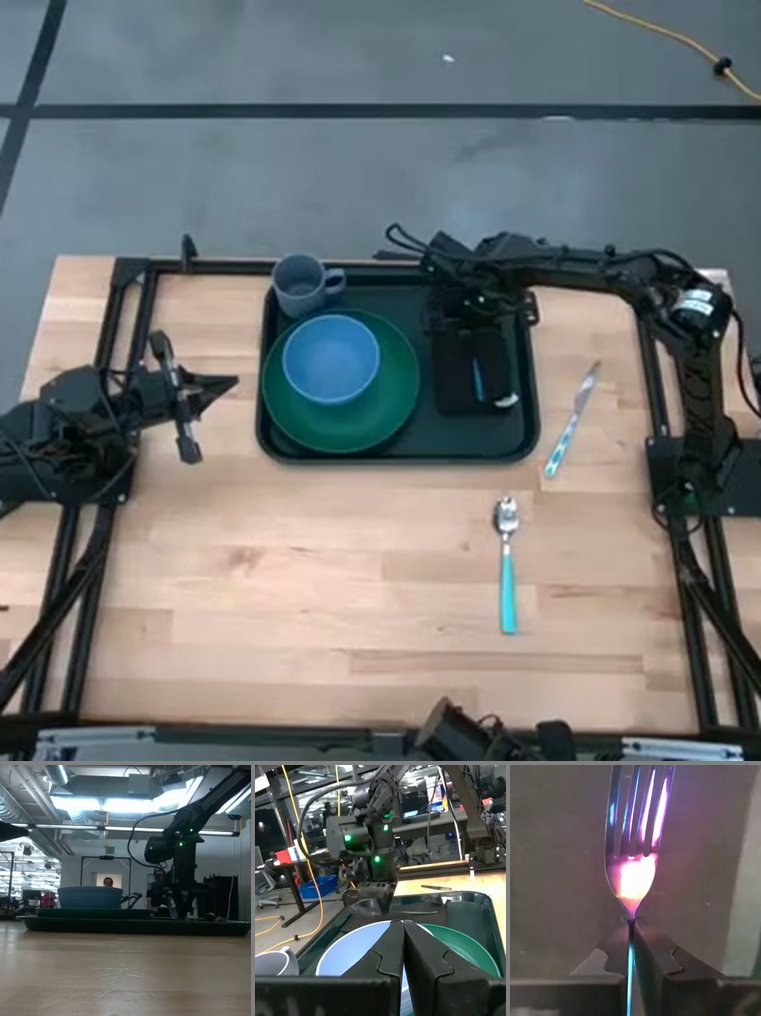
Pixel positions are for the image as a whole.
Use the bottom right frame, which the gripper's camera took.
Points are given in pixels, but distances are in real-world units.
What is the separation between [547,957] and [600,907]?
0.042m

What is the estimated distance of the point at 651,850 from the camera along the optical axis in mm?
106

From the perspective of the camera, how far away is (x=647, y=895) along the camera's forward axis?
0.117m

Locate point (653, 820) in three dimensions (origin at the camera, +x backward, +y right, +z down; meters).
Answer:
(-0.103, 0.008, -0.032)

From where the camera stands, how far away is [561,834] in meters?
0.109

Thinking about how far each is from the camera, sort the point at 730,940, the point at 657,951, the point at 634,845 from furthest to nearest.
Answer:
the point at 730,940 → the point at 634,845 → the point at 657,951

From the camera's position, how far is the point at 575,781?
0.105m

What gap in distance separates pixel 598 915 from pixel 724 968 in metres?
0.075

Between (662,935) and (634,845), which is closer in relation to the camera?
(662,935)

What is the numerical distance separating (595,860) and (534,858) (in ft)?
0.102

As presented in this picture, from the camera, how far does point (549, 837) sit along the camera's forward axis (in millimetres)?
109

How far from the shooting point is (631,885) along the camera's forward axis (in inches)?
4.18

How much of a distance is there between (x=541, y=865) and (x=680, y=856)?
0.070 metres

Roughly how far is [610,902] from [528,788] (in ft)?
0.227

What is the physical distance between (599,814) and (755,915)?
9.5cm

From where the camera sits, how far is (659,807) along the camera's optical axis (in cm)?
10.3

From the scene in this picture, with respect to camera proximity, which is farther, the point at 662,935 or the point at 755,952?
the point at 755,952

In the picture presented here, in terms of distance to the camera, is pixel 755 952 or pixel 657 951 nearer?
pixel 657 951

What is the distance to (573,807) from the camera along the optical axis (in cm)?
10.7

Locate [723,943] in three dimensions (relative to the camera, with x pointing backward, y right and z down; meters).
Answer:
(-0.125, 0.046, 0.028)

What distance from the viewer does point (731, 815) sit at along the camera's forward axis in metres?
0.113

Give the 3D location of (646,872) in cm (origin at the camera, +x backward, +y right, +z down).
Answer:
(-10.7, 0.5, -0.8)

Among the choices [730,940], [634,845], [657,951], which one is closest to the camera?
[657,951]
